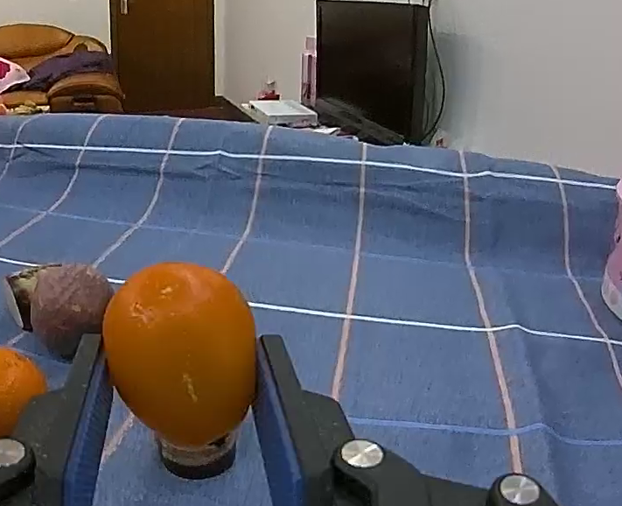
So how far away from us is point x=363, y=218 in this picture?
approx. 43.7cm
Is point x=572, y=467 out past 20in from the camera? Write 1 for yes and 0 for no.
0
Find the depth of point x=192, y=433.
approx. 10.6cm
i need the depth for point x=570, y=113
approx. 121.7cm
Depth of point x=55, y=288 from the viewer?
approx. 24.7cm
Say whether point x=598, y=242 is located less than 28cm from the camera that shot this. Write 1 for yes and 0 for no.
0
